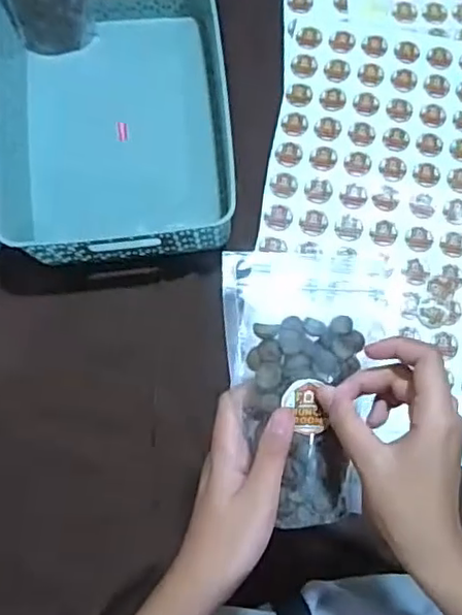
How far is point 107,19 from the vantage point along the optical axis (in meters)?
0.778

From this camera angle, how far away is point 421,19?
764mm

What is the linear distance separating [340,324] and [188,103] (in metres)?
0.449

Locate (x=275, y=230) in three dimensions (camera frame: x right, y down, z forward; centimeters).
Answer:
(5.2, -8.1, 69.7)

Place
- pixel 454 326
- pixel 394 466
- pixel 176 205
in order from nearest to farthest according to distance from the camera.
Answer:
pixel 394 466
pixel 454 326
pixel 176 205

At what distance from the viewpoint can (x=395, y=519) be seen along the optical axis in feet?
1.081

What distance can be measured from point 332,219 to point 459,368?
21.3cm

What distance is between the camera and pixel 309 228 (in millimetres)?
697

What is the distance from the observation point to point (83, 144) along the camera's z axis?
74.8 centimetres

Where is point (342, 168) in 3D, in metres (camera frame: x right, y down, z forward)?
(0.129, -0.153, 0.716)

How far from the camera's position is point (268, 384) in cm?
38.4

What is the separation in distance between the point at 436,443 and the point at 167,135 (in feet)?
1.738

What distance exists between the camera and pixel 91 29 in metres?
0.778

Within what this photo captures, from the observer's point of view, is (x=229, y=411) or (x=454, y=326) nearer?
(x=229, y=411)

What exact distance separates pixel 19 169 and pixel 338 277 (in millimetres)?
364

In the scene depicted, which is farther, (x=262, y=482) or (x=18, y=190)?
(x=18, y=190)

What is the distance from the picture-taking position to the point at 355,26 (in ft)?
2.516

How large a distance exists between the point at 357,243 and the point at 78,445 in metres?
0.354

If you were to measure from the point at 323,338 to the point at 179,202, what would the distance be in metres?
0.378

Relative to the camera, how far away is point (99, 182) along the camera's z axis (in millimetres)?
739

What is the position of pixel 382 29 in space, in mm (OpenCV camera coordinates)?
(182, -325, 761)

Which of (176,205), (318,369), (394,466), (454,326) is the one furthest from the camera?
(176,205)
